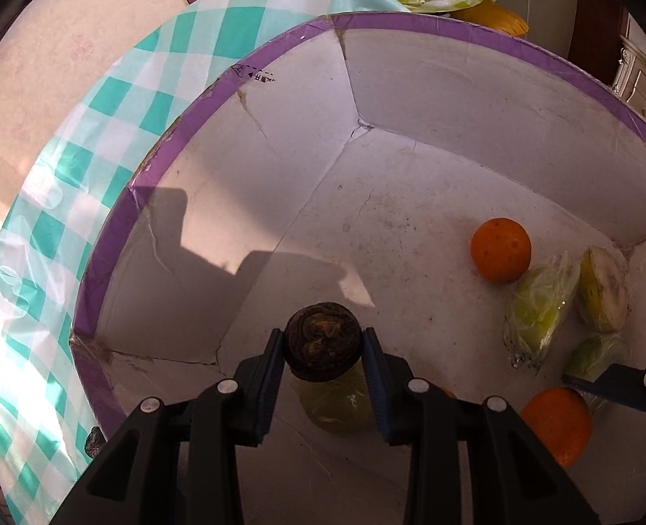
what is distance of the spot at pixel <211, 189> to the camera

0.134 meters

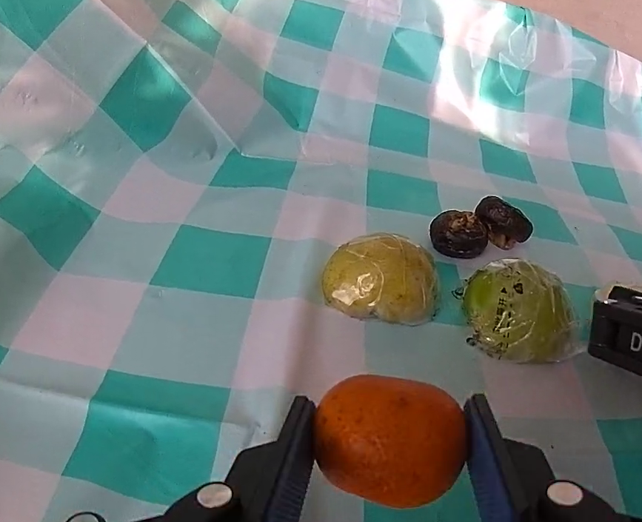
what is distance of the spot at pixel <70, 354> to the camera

0.182 meters

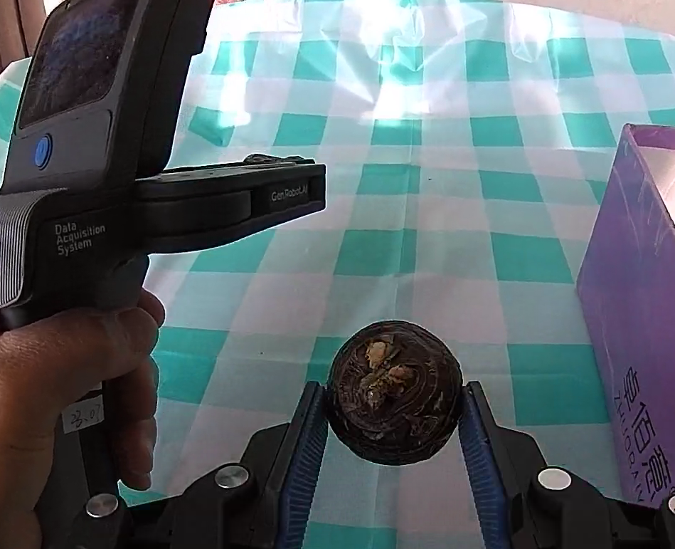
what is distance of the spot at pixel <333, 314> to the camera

0.273 meters

